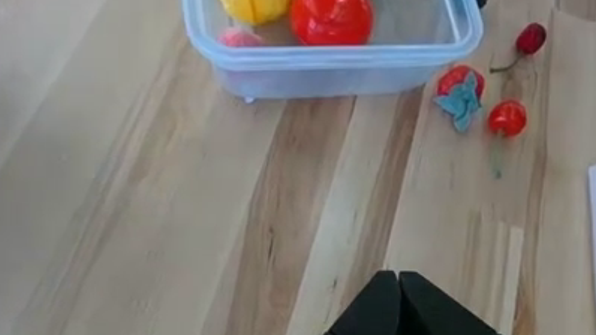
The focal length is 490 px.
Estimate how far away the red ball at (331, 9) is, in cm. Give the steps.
True span ≈ 5.2 cm
Edge pixels: (291, 9), (372, 9)
Apparent span = 372 - 291 = 81 px
Distance from the camera = focal length · true span / apparent span = 490 · 5.2 / 81 = 31.5 cm
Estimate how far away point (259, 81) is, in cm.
28.3
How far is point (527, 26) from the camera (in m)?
0.388
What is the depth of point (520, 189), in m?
0.331
